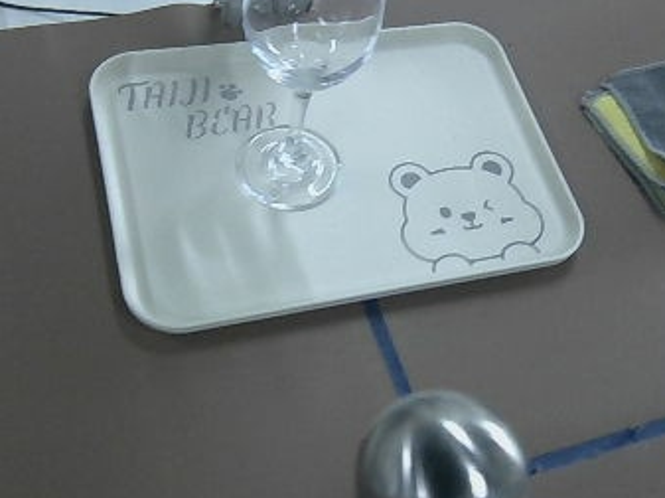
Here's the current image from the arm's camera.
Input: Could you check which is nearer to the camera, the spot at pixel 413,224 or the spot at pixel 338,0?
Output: The spot at pixel 338,0.
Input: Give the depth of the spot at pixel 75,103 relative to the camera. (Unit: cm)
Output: 63.8 centimeters.
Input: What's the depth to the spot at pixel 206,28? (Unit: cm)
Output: 69.2 centimeters.
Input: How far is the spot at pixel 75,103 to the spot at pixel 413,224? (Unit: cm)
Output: 24.5 centimeters.
